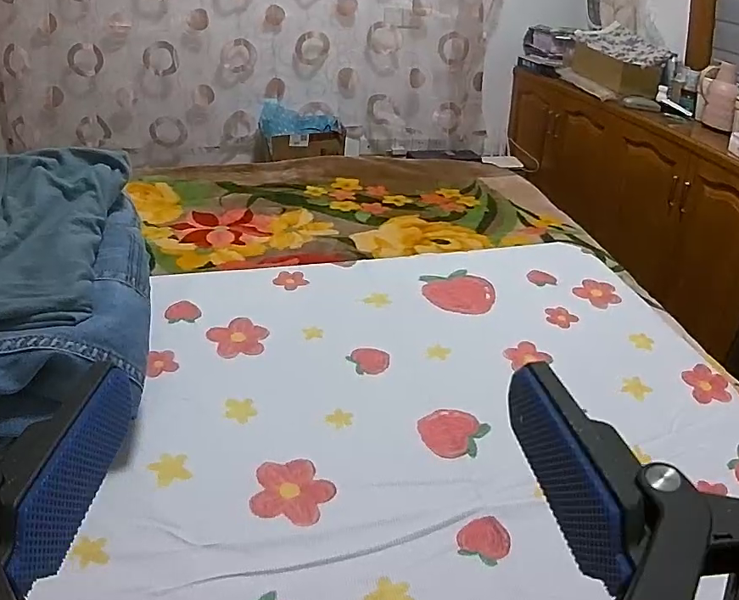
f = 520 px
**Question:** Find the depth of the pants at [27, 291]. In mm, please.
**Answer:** That's 285 millimeters.

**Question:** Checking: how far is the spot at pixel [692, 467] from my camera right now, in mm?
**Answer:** Approximately 327 millimeters.

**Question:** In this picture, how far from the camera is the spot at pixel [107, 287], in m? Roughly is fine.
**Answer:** The camera is 0.32 meters from the spot at pixel [107, 287].

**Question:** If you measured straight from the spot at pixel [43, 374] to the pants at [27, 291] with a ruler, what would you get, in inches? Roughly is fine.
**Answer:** I get 2 inches.

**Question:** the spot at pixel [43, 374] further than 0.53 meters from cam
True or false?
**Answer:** false

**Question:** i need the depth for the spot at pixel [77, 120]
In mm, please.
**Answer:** It's roughly 1842 millimeters from the lens.

